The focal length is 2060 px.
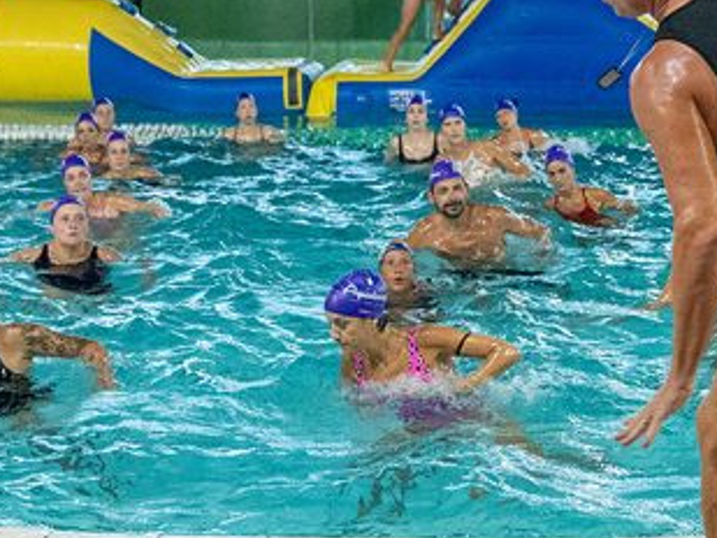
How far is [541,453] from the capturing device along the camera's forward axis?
6.79 m

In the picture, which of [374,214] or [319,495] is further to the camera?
[374,214]

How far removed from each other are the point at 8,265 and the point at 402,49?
44.0 feet

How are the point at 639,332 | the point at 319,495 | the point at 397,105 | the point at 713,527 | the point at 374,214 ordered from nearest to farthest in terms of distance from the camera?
1. the point at 713,527
2. the point at 319,495
3. the point at 639,332
4. the point at 374,214
5. the point at 397,105

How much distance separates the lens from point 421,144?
45.0 feet

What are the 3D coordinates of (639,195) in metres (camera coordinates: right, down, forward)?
(1.74, -0.45, 12.71)

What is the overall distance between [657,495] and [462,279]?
3.28 metres

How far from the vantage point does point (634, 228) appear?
1120cm

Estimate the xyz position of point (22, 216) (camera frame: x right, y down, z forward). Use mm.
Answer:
(-1950, -306, 12243)

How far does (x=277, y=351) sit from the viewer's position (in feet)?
28.0

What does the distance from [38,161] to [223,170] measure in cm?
151

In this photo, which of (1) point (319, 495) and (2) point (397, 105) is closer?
(1) point (319, 495)

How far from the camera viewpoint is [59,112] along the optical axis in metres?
17.4

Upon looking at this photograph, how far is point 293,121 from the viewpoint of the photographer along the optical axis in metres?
16.6

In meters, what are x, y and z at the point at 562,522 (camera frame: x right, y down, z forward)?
(0.60, 0.75, 6.08)

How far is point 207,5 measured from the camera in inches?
917

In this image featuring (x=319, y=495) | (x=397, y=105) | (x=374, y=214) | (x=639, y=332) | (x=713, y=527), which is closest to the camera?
(x=713, y=527)

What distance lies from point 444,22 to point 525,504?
14.4 metres

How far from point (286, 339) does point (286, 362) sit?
1.54ft

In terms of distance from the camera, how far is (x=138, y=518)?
20.6ft

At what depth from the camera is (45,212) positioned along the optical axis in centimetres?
1228

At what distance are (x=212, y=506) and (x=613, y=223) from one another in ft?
16.7

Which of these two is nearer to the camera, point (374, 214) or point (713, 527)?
point (713, 527)
